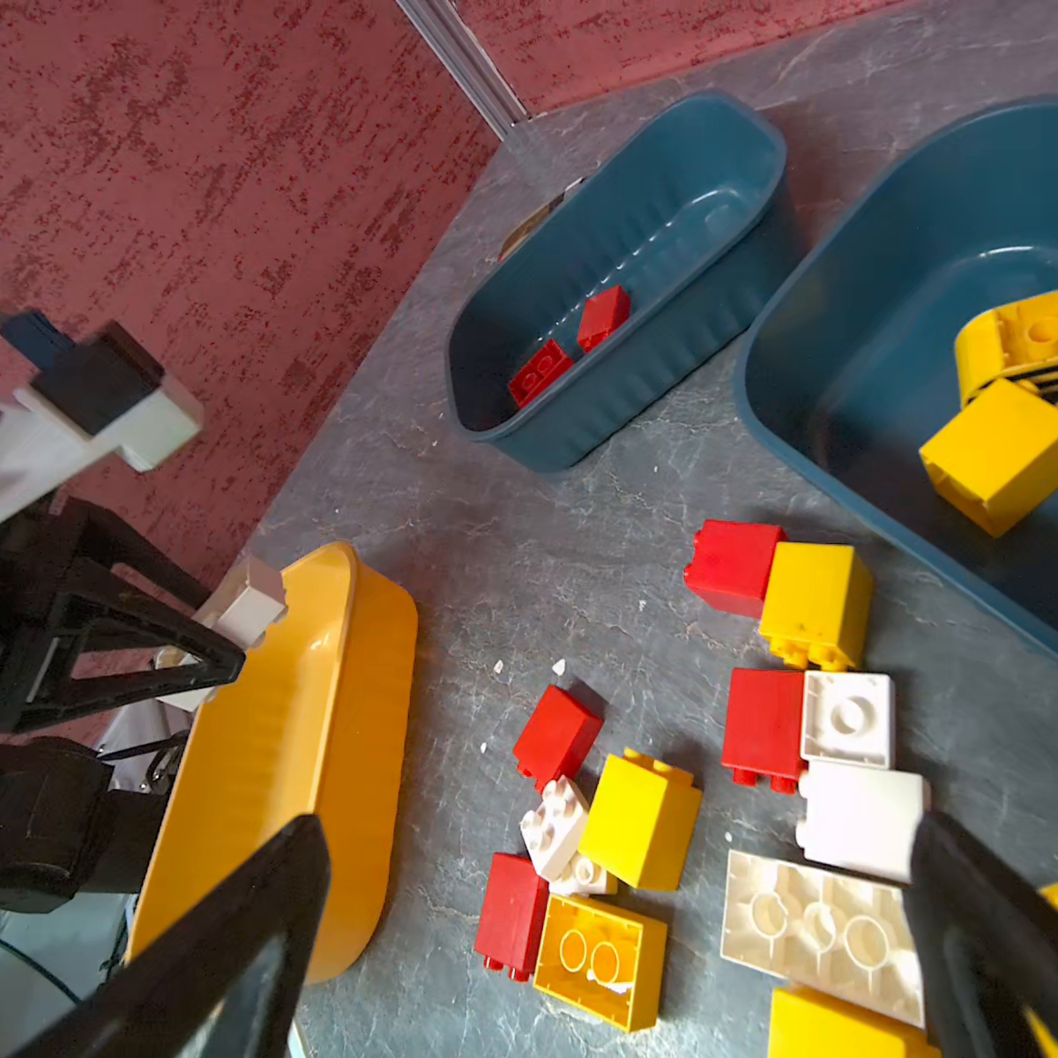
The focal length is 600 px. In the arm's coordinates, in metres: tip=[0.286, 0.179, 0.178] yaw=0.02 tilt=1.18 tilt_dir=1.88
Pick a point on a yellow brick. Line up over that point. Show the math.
Yellow brick: pixel (815, 619)
Going straight down, the gripper lands at: (855, 909)
Offset right in the picture: about 0.010 m, after correcting for the viewing angle (in raw pixels, the point is left of the landing spot)
Offset up in the picture: about 0.088 m
Picture right, in the arm's axes = (cos(yaw), sin(yaw)) = (cos(0.02), sin(0.02)) = (1.000, 0.020)
Picture up, in the arm's axes = (-sin(yaw), cos(yaw)) = (-0.020, 1.000)
Move = offset right * picture right + offset up * picture up = 0.010 * (1.000, 0.020) + 0.088 * (-0.020, 1.000) = (0.008, 0.088) m
New position = tip + move = (0.286, 0.179) + (0.008, 0.088) = (0.294, 0.267) m
Length of the move = sqrt(0.008^2 + 0.088^2) = 0.088 m
Lined up to begin with (within 0.02 m)? 0.088 >= 0.02, so no
